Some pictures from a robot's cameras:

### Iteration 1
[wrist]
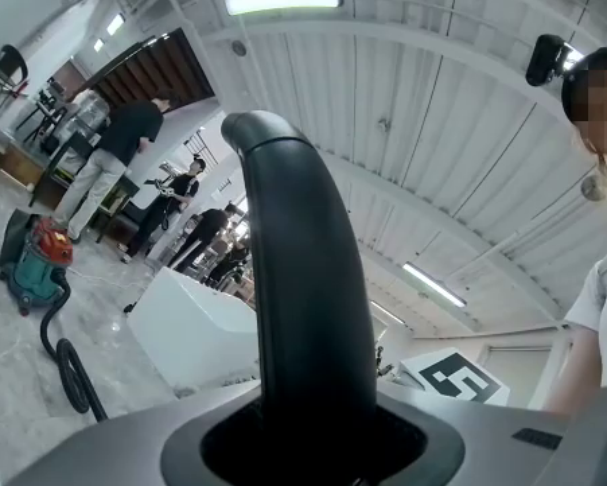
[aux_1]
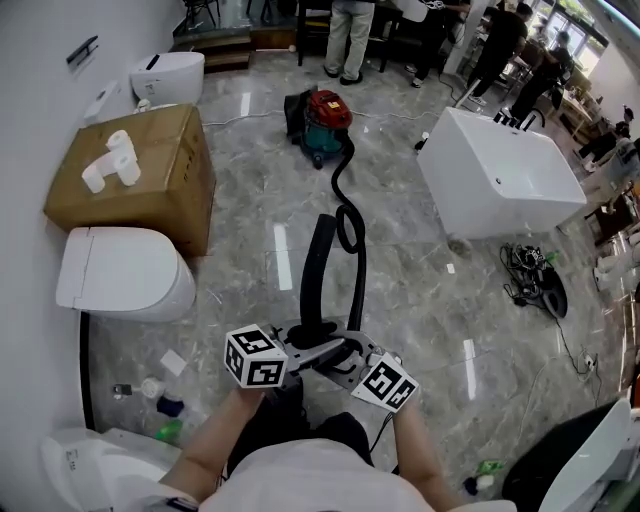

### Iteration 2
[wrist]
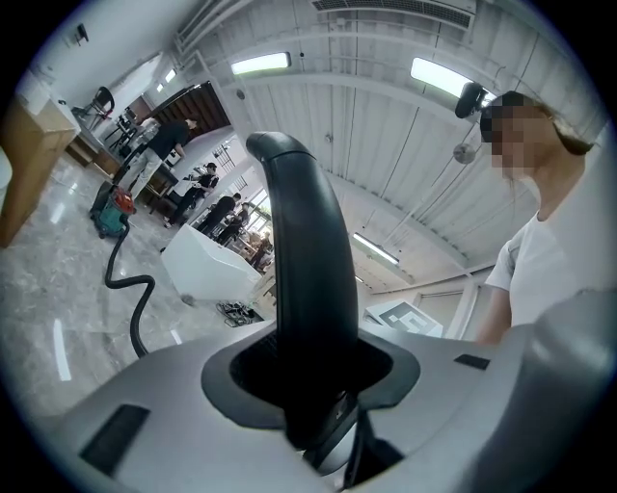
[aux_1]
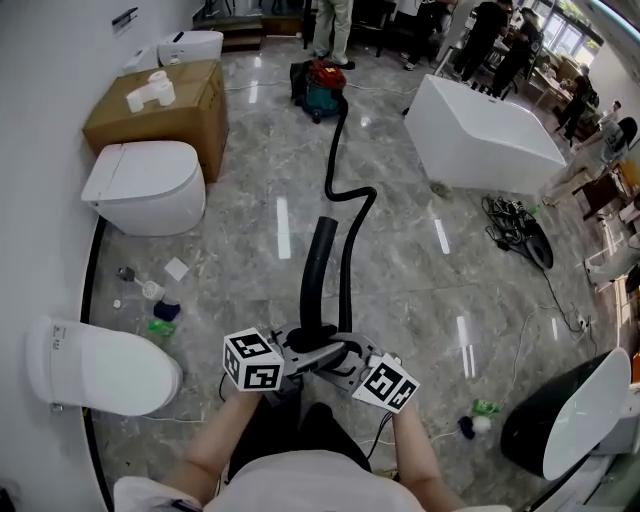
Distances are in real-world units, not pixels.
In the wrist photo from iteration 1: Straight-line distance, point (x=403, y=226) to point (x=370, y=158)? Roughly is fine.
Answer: About 1.2 m.
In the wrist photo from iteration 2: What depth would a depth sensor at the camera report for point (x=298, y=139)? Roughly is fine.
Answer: About 2.4 m.
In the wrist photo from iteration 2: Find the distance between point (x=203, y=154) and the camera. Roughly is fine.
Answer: About 2.7 m.
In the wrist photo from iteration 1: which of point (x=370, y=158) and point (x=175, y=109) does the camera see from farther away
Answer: Point (x=175, y=109).
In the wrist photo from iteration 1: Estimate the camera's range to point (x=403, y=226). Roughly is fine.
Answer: About 3.0 m.
